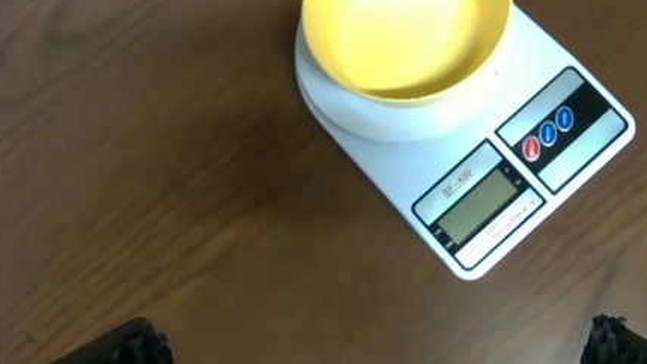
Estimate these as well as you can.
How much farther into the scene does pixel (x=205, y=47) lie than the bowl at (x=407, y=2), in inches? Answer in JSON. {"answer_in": 3.4}
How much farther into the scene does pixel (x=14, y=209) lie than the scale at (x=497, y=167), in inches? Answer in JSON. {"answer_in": 4.3}
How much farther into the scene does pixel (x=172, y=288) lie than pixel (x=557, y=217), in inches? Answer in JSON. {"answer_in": 2.3}
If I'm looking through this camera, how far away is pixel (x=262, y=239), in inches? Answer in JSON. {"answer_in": 13.9}
